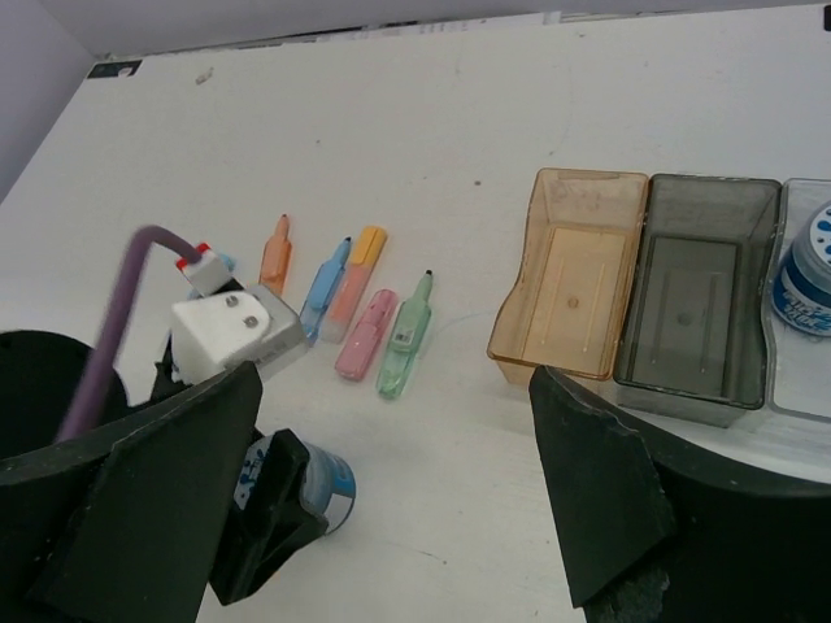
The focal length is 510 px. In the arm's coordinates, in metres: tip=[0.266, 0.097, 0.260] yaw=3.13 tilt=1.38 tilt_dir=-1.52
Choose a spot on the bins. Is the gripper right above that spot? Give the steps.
Bins: at (688, 292)
Where the gripper would land: (512, 498)
Error right in the picture ≈ 0.144 m
Error up in the picture ≈ 0.142 m
Picture right, in the arm's axes = (cos(yaw), sin(yaw)) = (cos(3.13), sin(3.13)) = (-1.000, 0.012)
Picture up, in the arm's axes = (-sin(yaw), cos(yaw)) = (-0.012, -1.000)
Move = error right * picture right + error up * picture up = 0.144 * (-1.000, 0.012) + 0.142 * (-0.012, -1.000) = (-0.146, -0.140) m
New position = tip + move = (0.266, 0.097) + (-0.146, -0.140) = (0.120, -0.043) m
Distance to move = sqrt((-0.146)^2 + (-0.140)^2) = 0.202 m
Lined up (within 0.02 m)? 0.202 >= 0.02, so no
